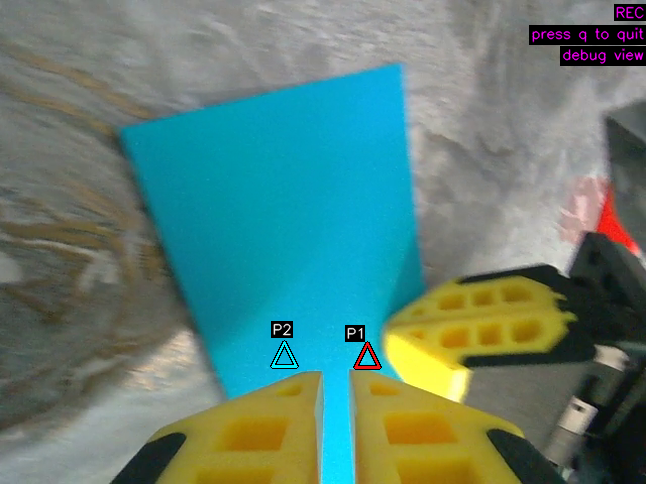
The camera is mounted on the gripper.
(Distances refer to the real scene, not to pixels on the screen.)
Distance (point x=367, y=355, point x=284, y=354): 0.043 m
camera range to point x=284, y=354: 0.129 m
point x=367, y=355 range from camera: 0.158 m
